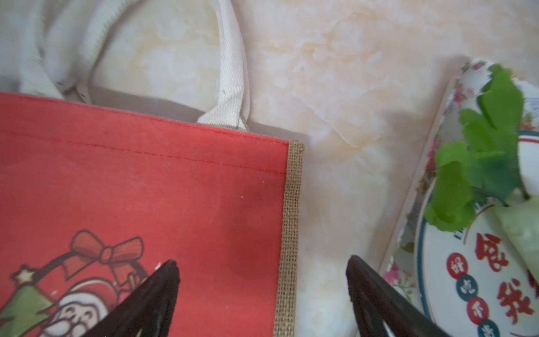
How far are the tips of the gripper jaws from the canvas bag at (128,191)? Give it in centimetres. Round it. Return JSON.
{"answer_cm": 10}
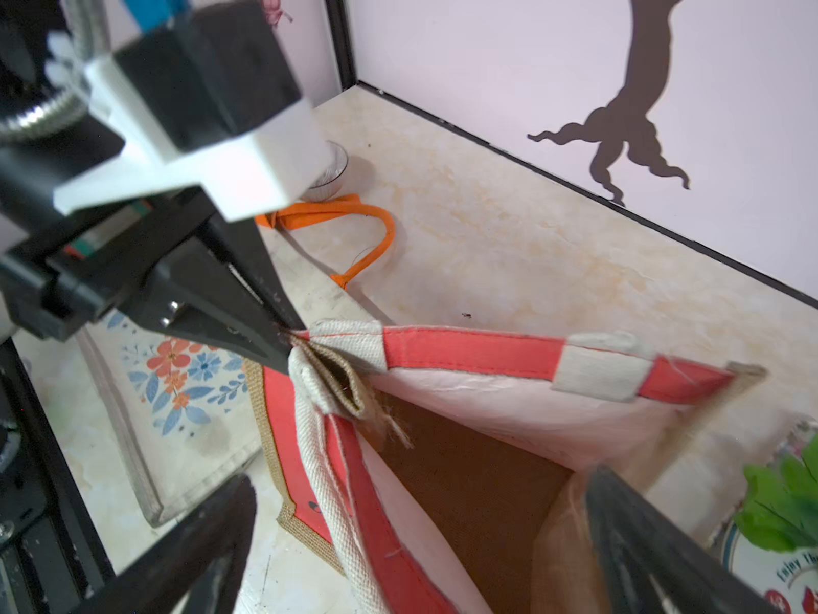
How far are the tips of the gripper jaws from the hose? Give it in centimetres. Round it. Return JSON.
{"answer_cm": 18}
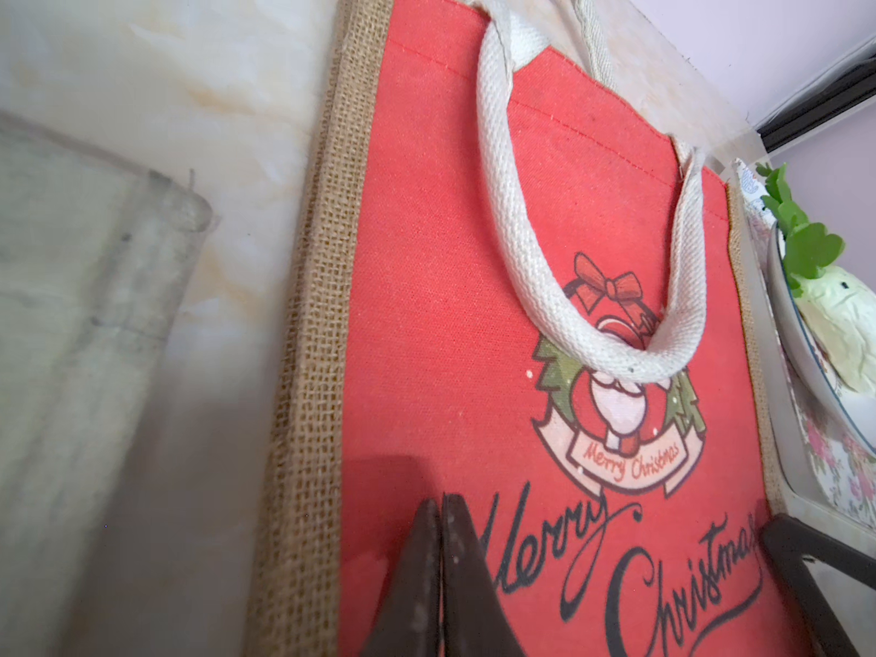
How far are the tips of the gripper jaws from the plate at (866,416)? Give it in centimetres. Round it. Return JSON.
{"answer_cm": 45}
